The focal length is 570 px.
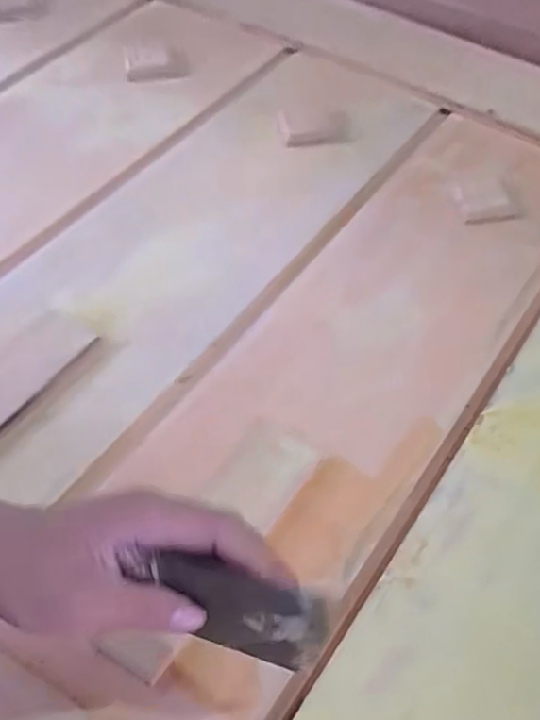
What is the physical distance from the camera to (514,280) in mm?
568

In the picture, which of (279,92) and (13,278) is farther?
(279,92)

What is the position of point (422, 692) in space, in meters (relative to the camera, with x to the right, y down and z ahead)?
(0.094, 0.206, 0.307)

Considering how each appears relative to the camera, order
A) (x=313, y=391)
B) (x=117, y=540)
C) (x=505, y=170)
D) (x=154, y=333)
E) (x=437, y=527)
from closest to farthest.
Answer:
(x=117, y=540) → (x=437, y=527) → (x=313, y=391) → (x=154, y=333) → (x=505, y=170)

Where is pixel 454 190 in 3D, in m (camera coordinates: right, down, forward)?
(0.203, -0.167, 0.651)

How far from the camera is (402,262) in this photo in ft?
1.891

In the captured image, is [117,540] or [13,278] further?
[13,278]

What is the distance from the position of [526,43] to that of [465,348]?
55.7cm

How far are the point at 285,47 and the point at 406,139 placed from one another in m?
0.228

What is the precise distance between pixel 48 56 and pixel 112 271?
383 millimetres

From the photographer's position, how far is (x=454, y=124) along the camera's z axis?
73.6 cm

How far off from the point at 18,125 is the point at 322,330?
44.6cm

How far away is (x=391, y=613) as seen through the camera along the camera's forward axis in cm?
34.4

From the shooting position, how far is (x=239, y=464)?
1.462 ft

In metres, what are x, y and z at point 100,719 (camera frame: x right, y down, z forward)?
(-0.107, 0.227, 0.335)

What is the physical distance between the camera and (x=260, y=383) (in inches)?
19.90

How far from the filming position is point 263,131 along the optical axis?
0.733 m

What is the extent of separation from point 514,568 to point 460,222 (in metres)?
0.379

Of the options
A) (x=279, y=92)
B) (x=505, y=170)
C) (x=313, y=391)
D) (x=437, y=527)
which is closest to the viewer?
(x=437, y=527)

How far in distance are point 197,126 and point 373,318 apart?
336 mm

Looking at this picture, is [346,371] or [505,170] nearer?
[346,371]

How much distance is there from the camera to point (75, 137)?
75.9cm

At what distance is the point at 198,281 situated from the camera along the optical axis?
59.2 centimetres
